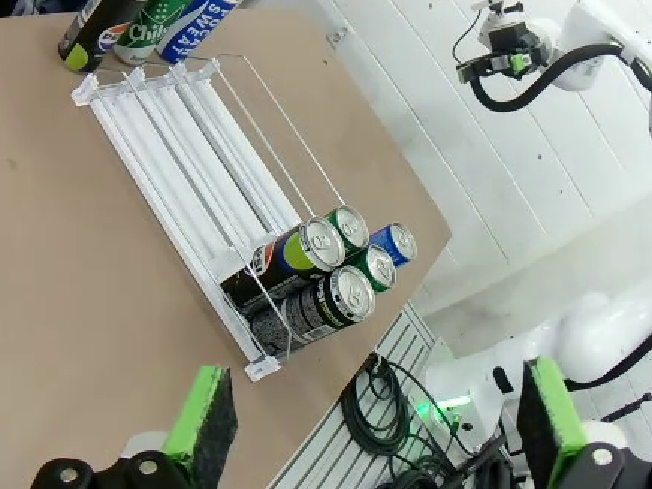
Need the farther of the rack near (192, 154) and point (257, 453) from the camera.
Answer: The rack near (192, 154)
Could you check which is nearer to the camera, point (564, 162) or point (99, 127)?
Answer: Point (99, 127)
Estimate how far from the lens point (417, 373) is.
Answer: 107.3 centimetres
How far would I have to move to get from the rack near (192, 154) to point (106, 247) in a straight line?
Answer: 18.6 centimetres
